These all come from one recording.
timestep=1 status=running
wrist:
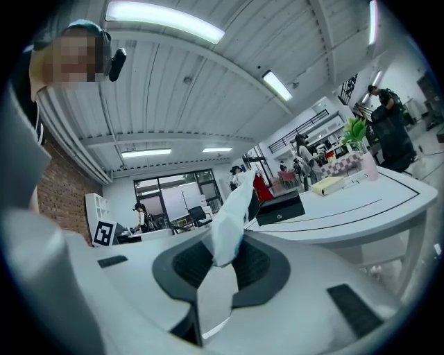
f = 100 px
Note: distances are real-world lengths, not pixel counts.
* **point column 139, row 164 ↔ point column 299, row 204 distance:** 4.3 m
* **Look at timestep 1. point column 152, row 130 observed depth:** 2.1 m
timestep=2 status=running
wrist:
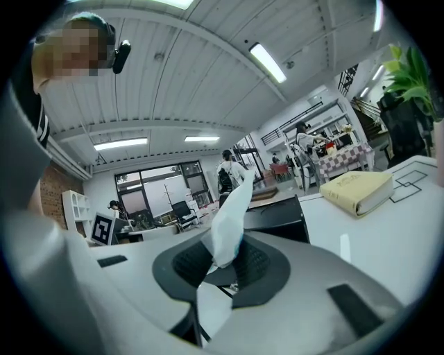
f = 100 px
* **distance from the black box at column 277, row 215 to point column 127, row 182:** 4.6 m
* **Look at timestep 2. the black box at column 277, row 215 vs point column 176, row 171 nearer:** the black box at column 277, row 215
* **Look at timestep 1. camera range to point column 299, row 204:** 0.4 m
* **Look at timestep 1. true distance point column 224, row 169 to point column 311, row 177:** 4.2 m
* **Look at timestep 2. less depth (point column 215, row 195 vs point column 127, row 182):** point column 127, row 182
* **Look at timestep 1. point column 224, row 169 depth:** 5.5 m
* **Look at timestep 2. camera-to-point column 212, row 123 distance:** 3.1 m
